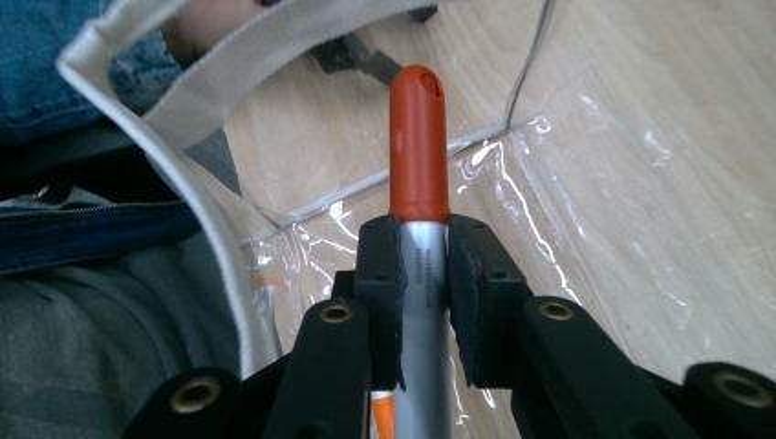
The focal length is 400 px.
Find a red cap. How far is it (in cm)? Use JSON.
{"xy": [420, 138], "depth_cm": 12.5}
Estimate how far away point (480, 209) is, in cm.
29.9
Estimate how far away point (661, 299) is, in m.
0.267
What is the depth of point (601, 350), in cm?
6.1
